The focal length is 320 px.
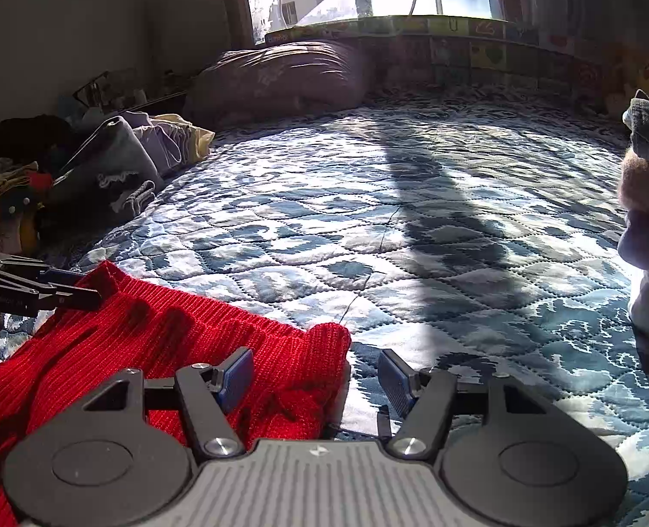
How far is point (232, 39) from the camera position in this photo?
1470 millimetres

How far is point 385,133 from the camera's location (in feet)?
2.191

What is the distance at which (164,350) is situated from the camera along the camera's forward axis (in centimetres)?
16.9

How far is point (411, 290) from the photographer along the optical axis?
225 millimetres

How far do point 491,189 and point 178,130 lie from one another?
0.622 meters

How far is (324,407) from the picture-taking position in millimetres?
132

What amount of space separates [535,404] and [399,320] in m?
0.140

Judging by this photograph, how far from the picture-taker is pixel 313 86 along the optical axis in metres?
0.986

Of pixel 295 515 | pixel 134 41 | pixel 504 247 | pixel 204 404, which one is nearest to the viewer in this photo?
pixel 295 515

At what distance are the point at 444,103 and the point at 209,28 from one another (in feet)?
4.739

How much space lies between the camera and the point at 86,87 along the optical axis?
1192 millimetres

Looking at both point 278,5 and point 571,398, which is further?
point 278,5

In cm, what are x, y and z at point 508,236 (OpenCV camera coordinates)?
(17.3, -2.7, 26.7)

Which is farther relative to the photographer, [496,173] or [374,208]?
[496,173]

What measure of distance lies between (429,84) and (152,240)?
1.417 metres

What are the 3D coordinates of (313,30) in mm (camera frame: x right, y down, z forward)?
(-42, -1141, 1270)

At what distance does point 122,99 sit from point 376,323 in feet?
6.488

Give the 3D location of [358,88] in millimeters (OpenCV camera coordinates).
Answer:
(126, -642, 1052)

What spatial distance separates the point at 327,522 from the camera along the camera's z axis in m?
0.036

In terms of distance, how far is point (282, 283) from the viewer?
251 mm

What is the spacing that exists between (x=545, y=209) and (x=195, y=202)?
0.460 metres

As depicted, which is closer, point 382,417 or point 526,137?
point 382,417

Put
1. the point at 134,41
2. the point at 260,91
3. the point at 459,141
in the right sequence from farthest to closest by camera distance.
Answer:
the point at 134,41 > the point at 260,91 > the point at 459,141
